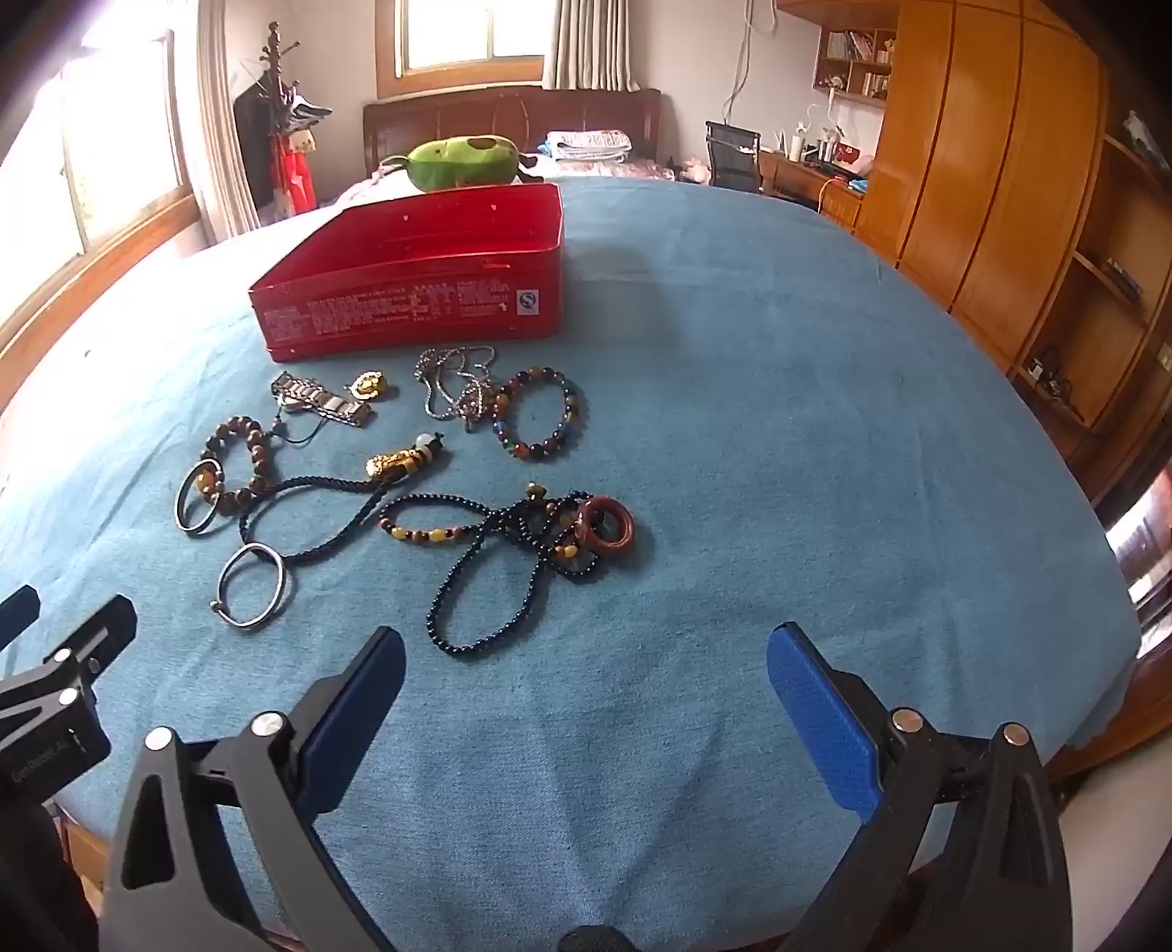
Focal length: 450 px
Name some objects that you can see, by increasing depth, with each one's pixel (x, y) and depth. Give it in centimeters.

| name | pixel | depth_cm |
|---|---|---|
| reddish-brown ring | [583, 531] | 20.0 |
| black cord necklace | [567, 535] | 20.9 |
| brown bead bracelet | [209, 484] | 21.3 |
| gold pendant | [378, 467] | 22.8 |
| red box | [483, 263] | 26.0 |
| silver chain necklace | [473, 403] | 26.1 |
| gold pendant | [368, 386] | 26.4 |
| colorful bead bracelet | [510, 389] | 27.2 |
| green plush toy | [461, 161] | 53.1 |
| black office chair | [733, 151] | 167.5 |

